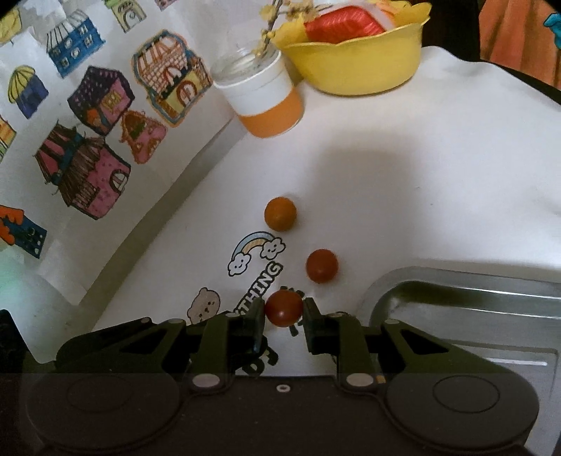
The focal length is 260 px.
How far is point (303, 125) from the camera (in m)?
0.30
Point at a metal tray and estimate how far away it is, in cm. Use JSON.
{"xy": [499, 303], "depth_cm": 12.8}
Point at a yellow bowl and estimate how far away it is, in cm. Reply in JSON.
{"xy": [367, 65], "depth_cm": 22.2}
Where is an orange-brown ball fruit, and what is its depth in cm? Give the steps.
Location: (281, 213)
Opposite edges: (280, 196), (280, 231)
Apparent span = 231 - 196 = 35 px
True span ~ 3.0 cm
Distance = focal length * true span / apparent span = 260 * 3.0 / 35 = 22.3 cm
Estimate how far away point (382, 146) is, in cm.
24.1
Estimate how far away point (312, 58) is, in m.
0.23
